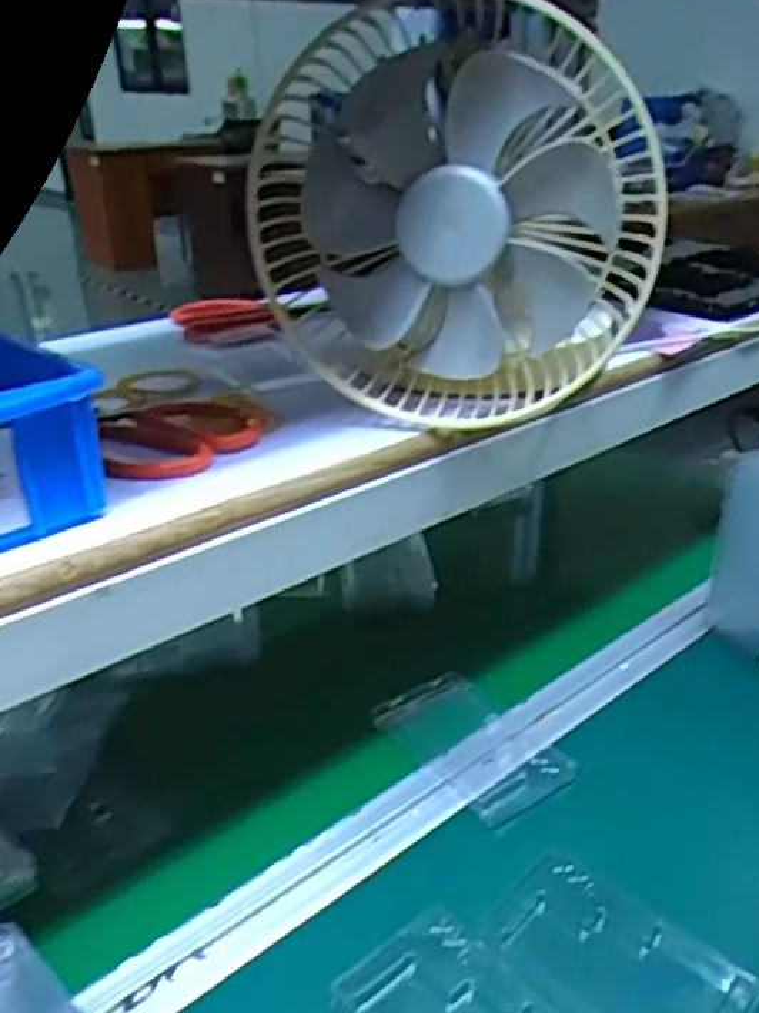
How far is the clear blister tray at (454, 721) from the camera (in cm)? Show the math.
Endpoints: (413, 688), (540, 802)
Actual size ≈ 11.4 cm
Apparent size = √((540 − 413)² + (802 − 688)²) = 171 px
Focal length ≈ 870 px
Depth = focal length × actual size ÷ apparent size = 870 × 11.4 ÷ 171 = 58.0 cm
